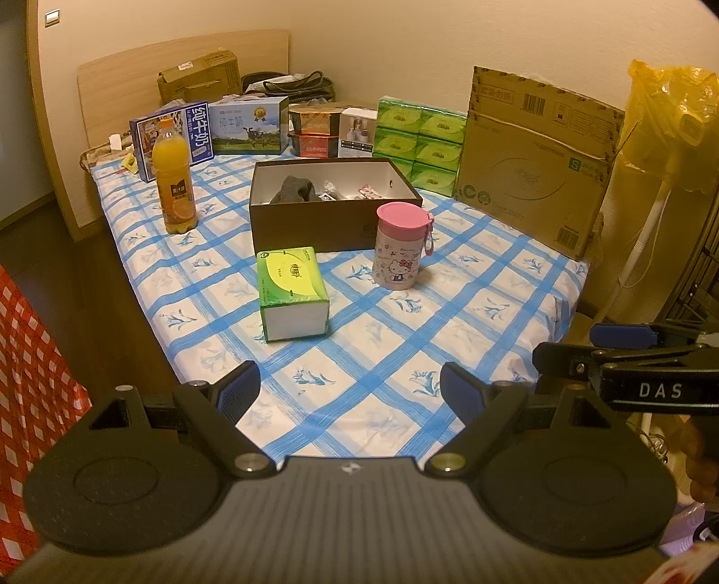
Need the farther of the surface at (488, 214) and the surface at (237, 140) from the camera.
surface at (237, 140)
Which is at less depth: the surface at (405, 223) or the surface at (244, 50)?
surface at (405, 223)
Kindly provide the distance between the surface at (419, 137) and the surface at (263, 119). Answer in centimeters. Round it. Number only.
56
